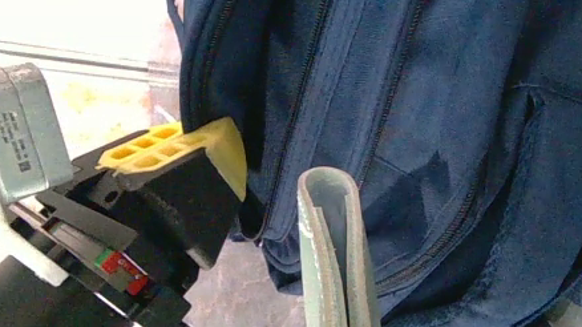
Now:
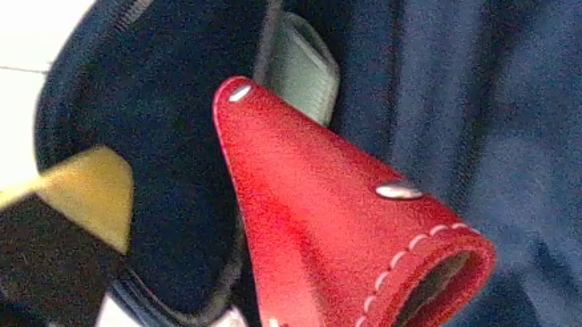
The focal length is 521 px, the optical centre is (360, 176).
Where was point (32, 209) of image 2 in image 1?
moved
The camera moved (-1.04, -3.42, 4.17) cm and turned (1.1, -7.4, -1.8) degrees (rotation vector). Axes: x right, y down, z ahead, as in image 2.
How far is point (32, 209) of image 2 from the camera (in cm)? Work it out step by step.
In image 1: it moved, so can't triangulate
Depth ~ 16.5 cm
